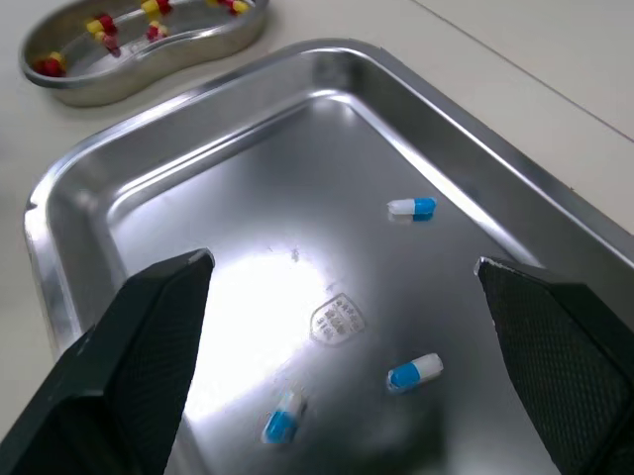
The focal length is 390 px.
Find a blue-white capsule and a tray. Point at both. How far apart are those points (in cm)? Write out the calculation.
Blue-white capsule: at (426, 368), depth ≈ 15.9 cm
Tray: at (95, 51), depth ≈ 30.8 cm
Offset in the image plane ≈ 30.3 cm
Depth offset = 30.8 - 15.9 = 14.9 cm
Straight-line distance = sqrt(offset in the image plane^2 + depth offset^2) = sqrt(30.3^2 + 14.9^2) = 33.8 cm
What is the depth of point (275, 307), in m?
0.180
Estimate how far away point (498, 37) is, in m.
0.269
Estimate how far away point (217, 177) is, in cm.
22.6
